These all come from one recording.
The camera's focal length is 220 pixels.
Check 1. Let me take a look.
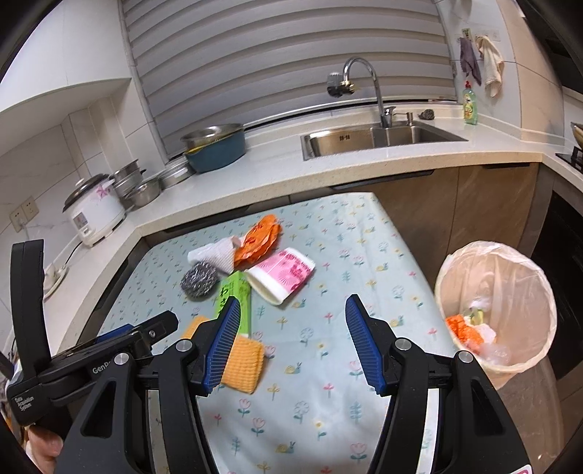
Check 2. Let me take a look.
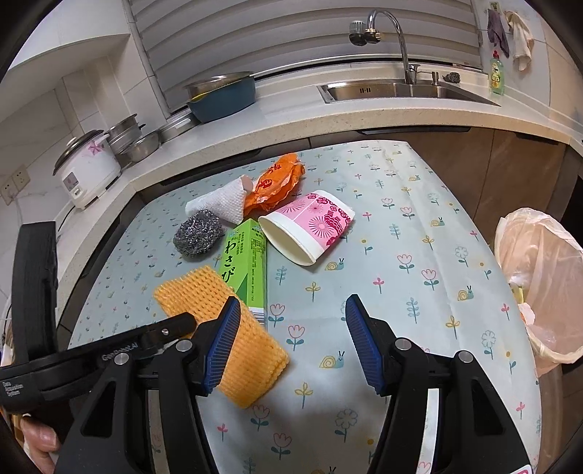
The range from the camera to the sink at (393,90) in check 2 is 69 centimeters.
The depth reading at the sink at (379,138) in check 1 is 87 centimeters.
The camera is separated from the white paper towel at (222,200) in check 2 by 29 centimeters.
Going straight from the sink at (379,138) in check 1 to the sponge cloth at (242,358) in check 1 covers 99 centimeters.
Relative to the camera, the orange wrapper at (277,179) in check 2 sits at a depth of 31 centimeters.
